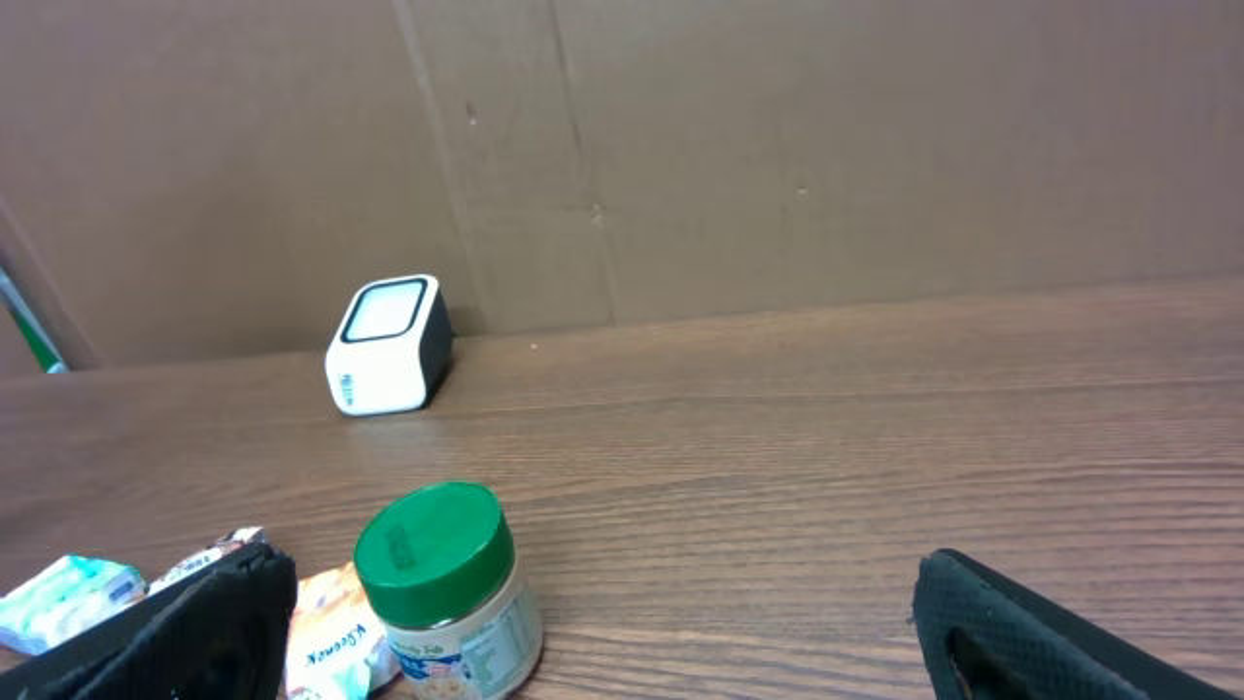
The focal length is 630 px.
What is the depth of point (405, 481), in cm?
46.3
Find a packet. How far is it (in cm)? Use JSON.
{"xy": [339, 654], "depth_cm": 29.2}
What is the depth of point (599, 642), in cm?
30.6
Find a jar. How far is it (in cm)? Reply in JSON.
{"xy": [438, 564], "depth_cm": 25.4}
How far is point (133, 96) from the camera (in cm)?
67.3
